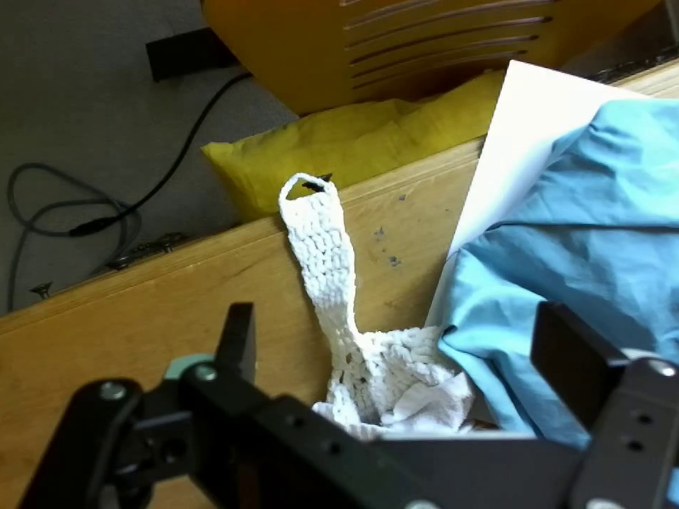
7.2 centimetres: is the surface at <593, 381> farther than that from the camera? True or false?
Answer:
True.
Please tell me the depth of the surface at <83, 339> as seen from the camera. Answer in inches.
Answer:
16.5 inches.
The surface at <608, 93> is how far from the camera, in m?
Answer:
0.402 metres.
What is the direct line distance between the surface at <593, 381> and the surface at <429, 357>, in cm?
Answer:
25.2 centimetres.
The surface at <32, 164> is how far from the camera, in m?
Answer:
1.125 metres.
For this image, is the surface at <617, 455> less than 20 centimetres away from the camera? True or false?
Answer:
True.
